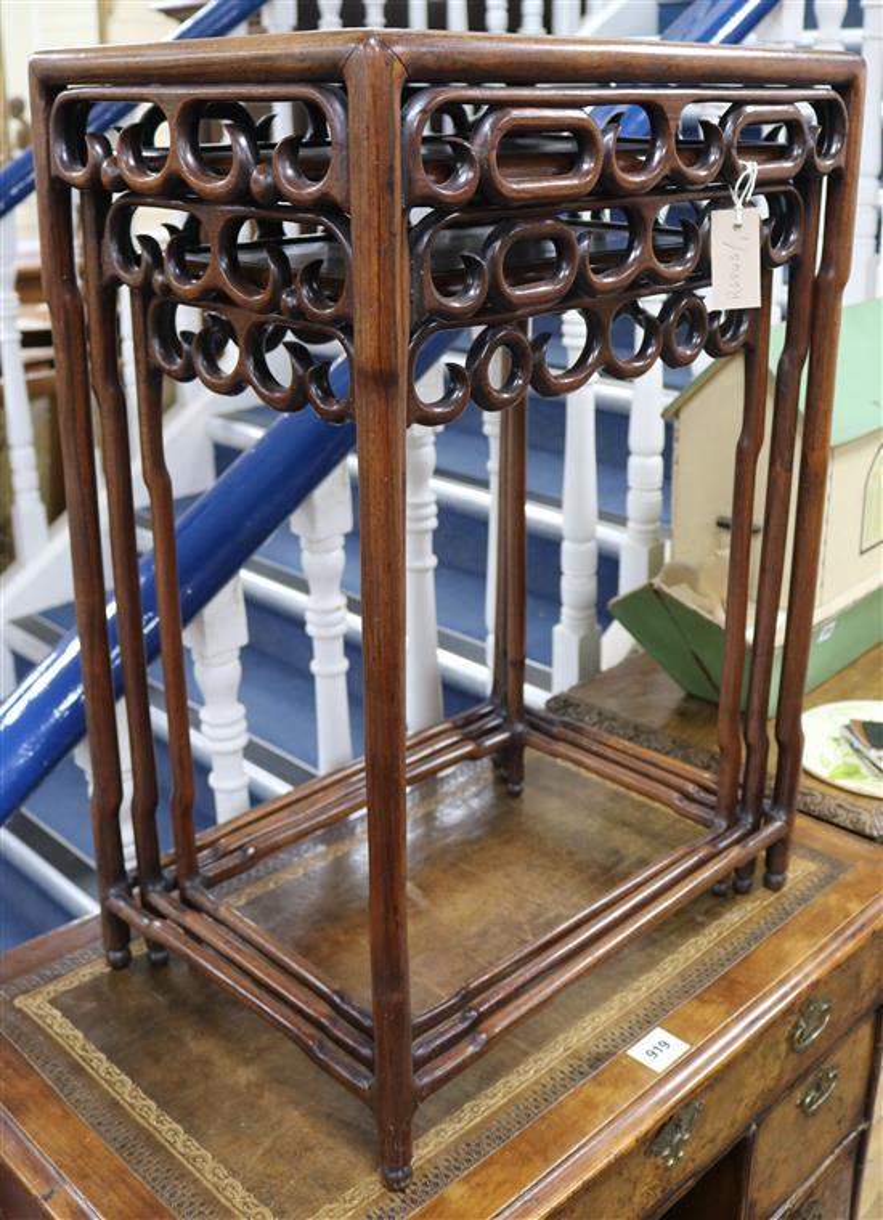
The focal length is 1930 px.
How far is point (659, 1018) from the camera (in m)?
1.406
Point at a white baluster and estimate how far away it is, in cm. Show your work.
Pixel: (578, 532)
Edges: (569, 686), (578, 317)
Size in the image = √((578 − 569)² + (686 − 317)²) = 369 px
Actual size ≈ 38.9 cm
Depth = focal length × actual size ÷ size in the image = 1930 × 38.9 ÷ 369 = 203.5 cm
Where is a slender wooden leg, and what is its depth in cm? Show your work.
Pixel: (386, 575)
Edges: (370, 37), (394, 1185)
Size in the image = √((394 − 370)² + (1185 − 37)²) = 1148 px
Actual size ≈ 67.0 cm
Depth = focal length × actual size ÷ size in the image = 1930 × 67.0 ÷ 1148 = 112.6 cm
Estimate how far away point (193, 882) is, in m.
1.463
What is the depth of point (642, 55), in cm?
118.0
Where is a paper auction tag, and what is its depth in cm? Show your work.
Pixel: (736, 259)
Edges: (734, 309), (737, 209)
Size in the image = √((737 − 734)² + (309 − 209)²) = 100 px
Actual size ≈ 6.8 cm
Depth = focal length × actual size ÷ size in the image = 1930 × 6.8 ÷ 100 = 131.2 cm
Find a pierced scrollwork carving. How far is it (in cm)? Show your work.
Pixel: (596, 140)
Edges: (406, 150), (843, 130)
Size in the image = √((843 − 406)² + (150 − 130)²) = 437 px
Actual size ≈ 27.0 cm
Depth = focal length × actual size ÷ size in the image = 1930 × 27.0 ÷ 437 = 119.2 cm
